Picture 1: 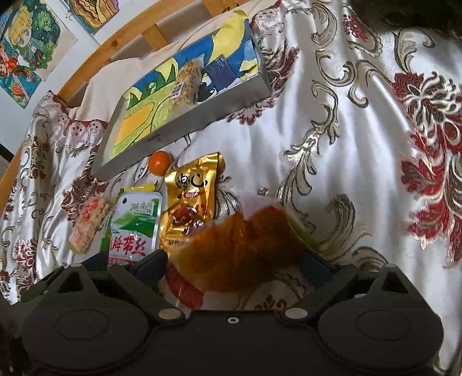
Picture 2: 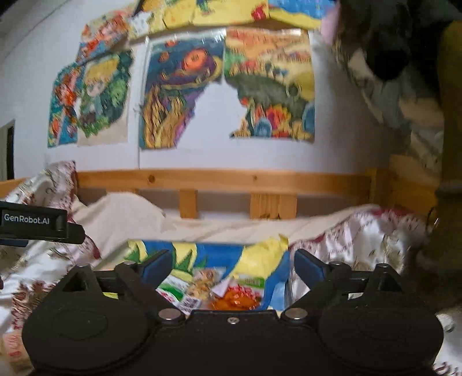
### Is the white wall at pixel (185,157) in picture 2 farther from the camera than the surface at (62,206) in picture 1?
Yes.

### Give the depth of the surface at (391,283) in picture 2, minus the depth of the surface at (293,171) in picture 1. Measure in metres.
-0.108 metres.

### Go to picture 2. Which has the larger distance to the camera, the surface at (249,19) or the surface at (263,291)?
The surface at (249,19).

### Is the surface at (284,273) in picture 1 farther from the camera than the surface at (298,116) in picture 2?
No.

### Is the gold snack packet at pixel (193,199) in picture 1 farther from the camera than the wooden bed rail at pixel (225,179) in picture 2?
No.

